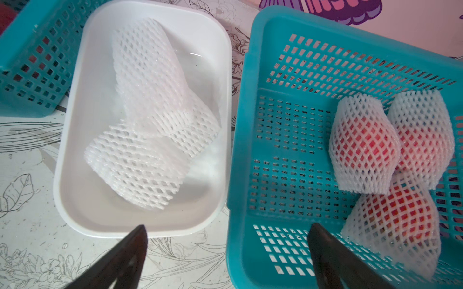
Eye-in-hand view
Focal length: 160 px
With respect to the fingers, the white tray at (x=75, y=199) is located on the left.
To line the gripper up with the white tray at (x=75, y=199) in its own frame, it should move 147 millimeters left and 28 millimeters down.
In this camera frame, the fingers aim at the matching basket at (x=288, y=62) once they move up.
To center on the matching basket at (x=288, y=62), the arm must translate right.
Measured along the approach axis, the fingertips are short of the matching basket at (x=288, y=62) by 183 millimeters.
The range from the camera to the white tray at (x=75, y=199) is 156 millimeters.
